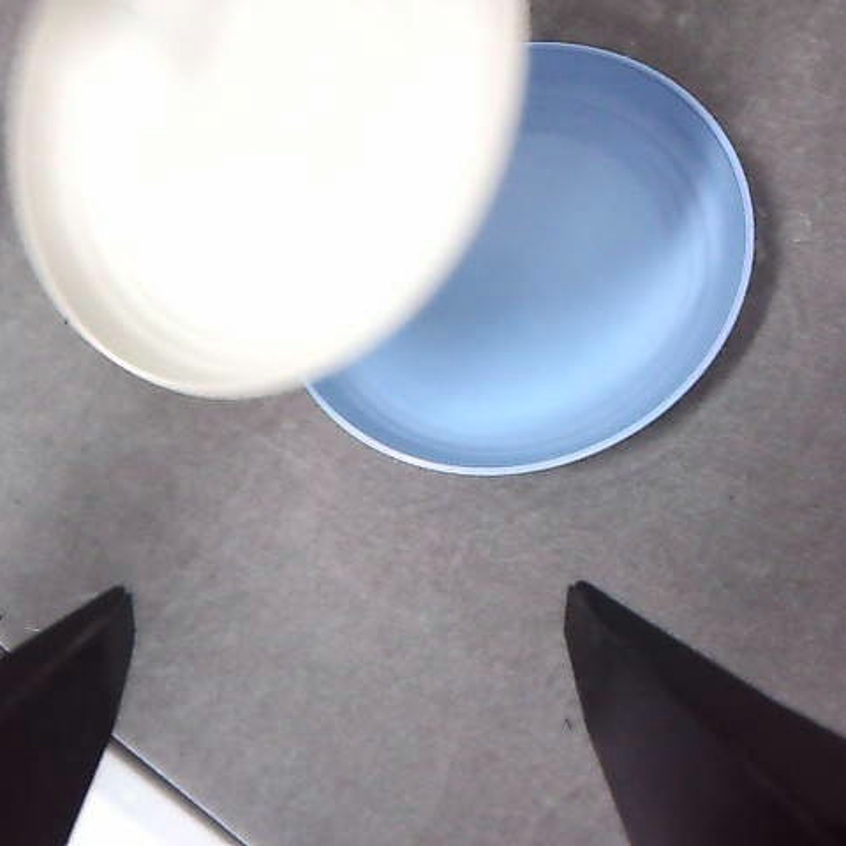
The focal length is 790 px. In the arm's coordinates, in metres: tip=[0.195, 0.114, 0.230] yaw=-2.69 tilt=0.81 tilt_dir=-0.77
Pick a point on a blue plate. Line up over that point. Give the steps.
Blue plate: pixel (580, 282)
Spot straight below the gripper: (531, 685)
Gap right in the image ≈ 0.035 m
Gap up in the image ≈ 0.164 m
Image right, in the arm's axes = (cos(yaw), sin(yaw)) = (cos(-2.69), sin(-2.69)) = (-0.900, -0.436)
Image up, in the arm's axes = (-sin(yaw), cos(yaw)) = (0.436, -0.900)
Move = gap right * image right + gap up * image up = 0.035 * (-0.900, -0.436) + 0.164 * (0.436, -0.900) = (0.040, -0.163) m
Target = tip + move = (0.195, 0.114) + (0.040, -0.163) = (0.235, -0.049) m
Length of the move = sqrt(0.040^2 + (-0.163)^2) = 0.168 m
Lined up to begin with (within 0.02 m)? 0.168 >= 0.02, so no
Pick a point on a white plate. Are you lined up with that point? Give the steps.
White plate: pixel (263, 177)
Spot straight below the gripper: (531, 685)
Gap right in the image ≈ -0.067 m
Gap up in the image ≈ 0.167 m
Image right, in the arm's axes = (cos(yaw), sin(yaw)) = (cos(-2.69), sin(-2.69)) = (-0.900, -0.436)
Image up, in the arm's axes = (-sin(yaw), cos(yaw)) = (0.436, -0.900)
Move = gap right * image right + gap up * image up = -0.067 * (-0.900, -0.436) + 0.167 * (0.436, -0.900) = (0.133, -0.121) m
Target = tip + move = (0.195, 0.114) + (0.133, -0.121) = (0.328, -0.007) m
Length of the move = sqrt(0.133^2 + (-0.121)^2) = 0.180 m
Lined up (within 0.02 m)? 0.180 >= 0.02, so no
